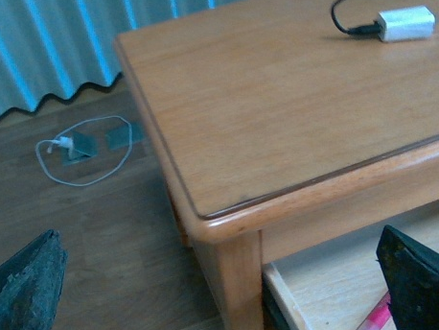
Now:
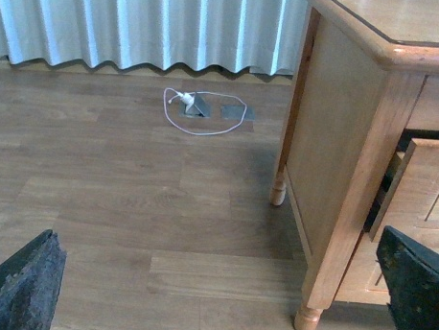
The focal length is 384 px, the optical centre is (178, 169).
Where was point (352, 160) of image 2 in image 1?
[222, 299]
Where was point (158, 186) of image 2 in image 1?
hidden
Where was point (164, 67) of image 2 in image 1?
[31, 108]
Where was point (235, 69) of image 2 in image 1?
[106, 82]
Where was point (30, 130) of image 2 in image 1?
out of view
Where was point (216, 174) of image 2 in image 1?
[120, 231]
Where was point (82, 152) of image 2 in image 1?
out of view
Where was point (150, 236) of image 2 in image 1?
out of view
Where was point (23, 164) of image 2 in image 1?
out of view
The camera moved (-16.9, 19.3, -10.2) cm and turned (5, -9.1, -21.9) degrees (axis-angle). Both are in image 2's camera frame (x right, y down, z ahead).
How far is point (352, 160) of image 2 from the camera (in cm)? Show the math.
In image 1: (222, 299)
Lens distortion: small
Without the rotation = (222, 299) rotated by (-5, 9.1, 21.9) degrees = (225, 360)
Disparity in y = 360 − 160 = 200 px
Pixels from centre = 360 − 169 = 191 px
Depth = (focal length × move down − pixels from centre × move ahead) / disparity = (384 × 19.3 − 191 × (-10.2)) / 200 = (7411.2 − (-1948.2)) / 200 = 9359.4 / 200 = 46.8 cm
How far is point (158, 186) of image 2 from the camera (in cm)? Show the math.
In image 1: hidden, so can't triangulate
Depth by eye ≈ 103.1 cm
